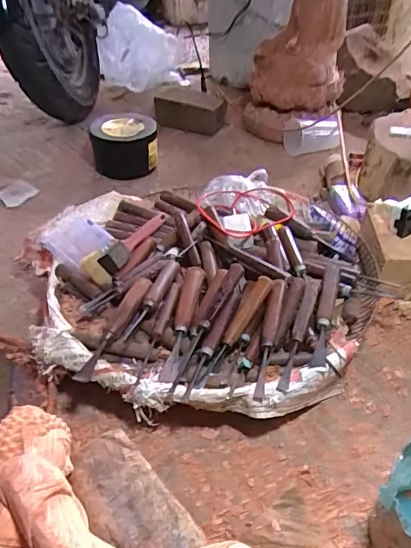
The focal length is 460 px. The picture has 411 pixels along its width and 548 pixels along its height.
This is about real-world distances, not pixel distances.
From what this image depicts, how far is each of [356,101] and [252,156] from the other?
410mm

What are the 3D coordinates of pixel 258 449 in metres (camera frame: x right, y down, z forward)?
(0.063, 0.210, 0.524)

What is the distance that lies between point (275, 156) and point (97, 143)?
404 millimetres

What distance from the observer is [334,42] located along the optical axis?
113.9 centimetres

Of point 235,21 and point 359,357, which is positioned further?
point 235,21

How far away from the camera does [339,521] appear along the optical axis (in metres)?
0.45

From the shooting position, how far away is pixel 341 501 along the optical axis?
466 millimetres

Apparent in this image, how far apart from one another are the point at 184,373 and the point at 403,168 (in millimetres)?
605

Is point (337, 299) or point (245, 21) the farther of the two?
point (245, 21)

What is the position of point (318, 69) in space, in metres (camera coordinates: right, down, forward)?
(0.258, -0.458, 1.101)

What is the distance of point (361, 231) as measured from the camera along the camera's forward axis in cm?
80.2

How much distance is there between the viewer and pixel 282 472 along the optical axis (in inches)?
19.56

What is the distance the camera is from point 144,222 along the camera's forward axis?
77.3 centimetres

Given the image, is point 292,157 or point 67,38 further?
point 67,38

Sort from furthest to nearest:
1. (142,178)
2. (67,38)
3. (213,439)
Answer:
1. (67,38)
2. (142,178)
3. (213,439)

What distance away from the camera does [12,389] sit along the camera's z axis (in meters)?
0.60

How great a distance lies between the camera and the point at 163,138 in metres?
1.26

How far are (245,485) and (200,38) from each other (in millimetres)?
1631

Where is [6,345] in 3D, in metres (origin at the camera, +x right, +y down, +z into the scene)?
(-0.291, 0.106, 0.668)

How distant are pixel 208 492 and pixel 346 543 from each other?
0.15m

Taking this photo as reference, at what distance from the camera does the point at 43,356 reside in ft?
1.90

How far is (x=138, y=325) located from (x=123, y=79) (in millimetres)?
1296

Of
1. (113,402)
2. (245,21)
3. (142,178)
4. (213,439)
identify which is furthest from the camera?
(245,21)
